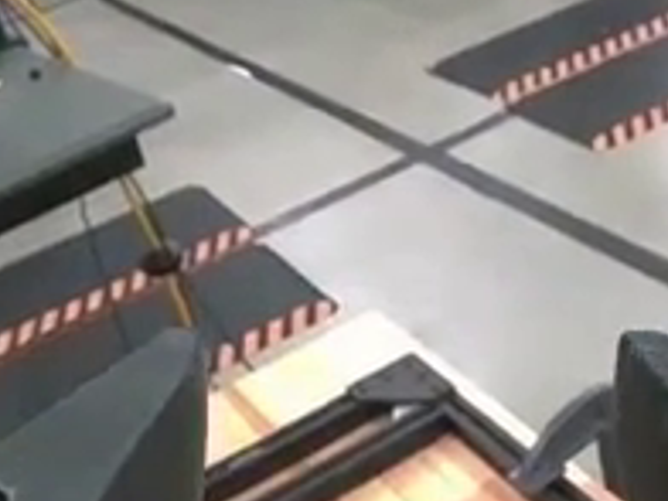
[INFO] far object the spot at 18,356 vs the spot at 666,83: spot at 666,83
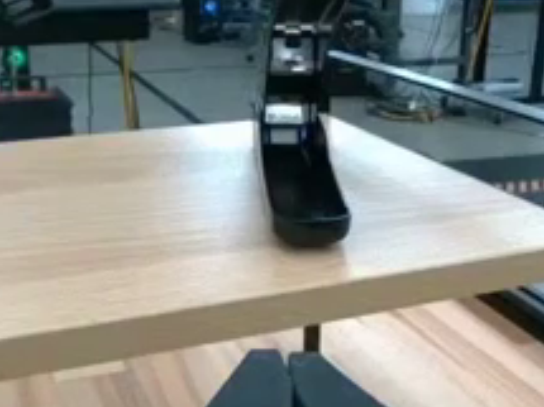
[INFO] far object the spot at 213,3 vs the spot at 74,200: spot at 213,3
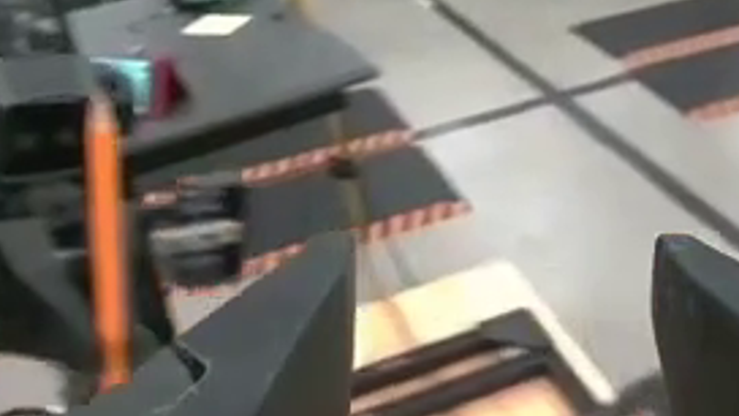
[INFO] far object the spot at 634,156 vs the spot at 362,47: spot at 362,47
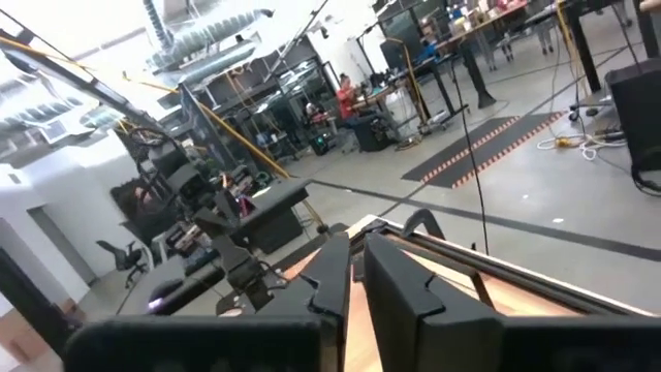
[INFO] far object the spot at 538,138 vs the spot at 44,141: spot at 44,141
